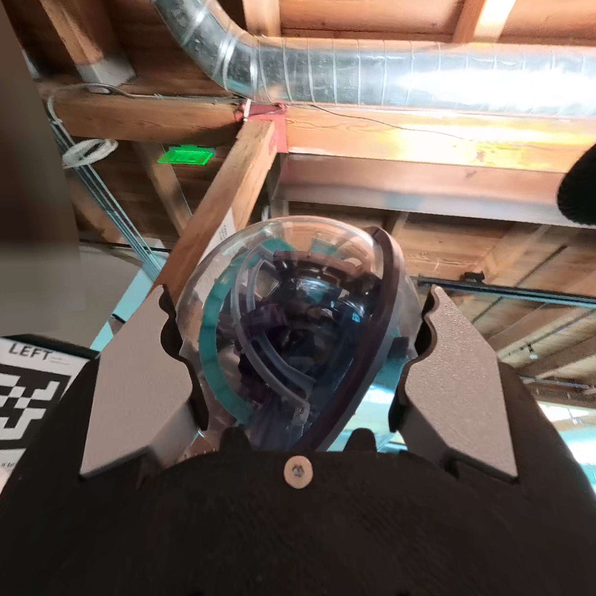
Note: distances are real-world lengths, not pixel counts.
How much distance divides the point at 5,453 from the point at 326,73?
1.745 meters

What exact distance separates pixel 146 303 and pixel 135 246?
3468mm

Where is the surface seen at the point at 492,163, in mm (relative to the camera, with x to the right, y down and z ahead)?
(1297, -897, 1671)

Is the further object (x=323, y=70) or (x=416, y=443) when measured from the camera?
(x=323, y=70)

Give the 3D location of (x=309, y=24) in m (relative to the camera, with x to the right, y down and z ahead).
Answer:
(0.077, -1.817, 1.660)

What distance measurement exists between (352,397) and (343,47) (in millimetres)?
1674

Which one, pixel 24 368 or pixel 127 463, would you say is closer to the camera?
pixel 127 463

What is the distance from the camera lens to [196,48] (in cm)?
122.0

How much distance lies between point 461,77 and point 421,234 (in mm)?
1874

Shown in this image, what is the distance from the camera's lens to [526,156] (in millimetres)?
1610

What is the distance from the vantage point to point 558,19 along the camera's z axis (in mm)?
1490

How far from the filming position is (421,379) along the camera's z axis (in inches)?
2.88

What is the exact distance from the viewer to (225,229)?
1057 mm

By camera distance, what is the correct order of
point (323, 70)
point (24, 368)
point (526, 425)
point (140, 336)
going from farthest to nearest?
point (323, 70) > point (24, 368) > point (140, 336) > point (526, 425)

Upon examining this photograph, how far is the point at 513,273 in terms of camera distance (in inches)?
124.37

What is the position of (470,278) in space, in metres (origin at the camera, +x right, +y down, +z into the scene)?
(2.081, -0.230, 3.013)

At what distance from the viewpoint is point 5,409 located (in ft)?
1.602

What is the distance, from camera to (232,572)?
0.126 feet

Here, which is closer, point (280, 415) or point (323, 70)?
point (280, 415)

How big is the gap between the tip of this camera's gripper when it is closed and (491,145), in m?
2.112

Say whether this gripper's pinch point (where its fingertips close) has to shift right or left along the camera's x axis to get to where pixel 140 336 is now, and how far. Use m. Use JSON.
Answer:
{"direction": "left", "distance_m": 0.055}

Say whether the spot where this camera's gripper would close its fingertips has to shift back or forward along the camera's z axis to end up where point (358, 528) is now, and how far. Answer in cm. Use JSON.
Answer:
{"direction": "back", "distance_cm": 11.0}

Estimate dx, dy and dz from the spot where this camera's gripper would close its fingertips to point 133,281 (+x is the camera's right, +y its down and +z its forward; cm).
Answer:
(-216.7, -20.4, 313.7)

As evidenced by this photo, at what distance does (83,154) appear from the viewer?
6.319 feet

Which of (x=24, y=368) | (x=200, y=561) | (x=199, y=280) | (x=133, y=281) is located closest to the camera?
(x=200, y=561)

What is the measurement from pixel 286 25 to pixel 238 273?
2384 millimetres

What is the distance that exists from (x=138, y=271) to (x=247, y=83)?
290.7 centimetres
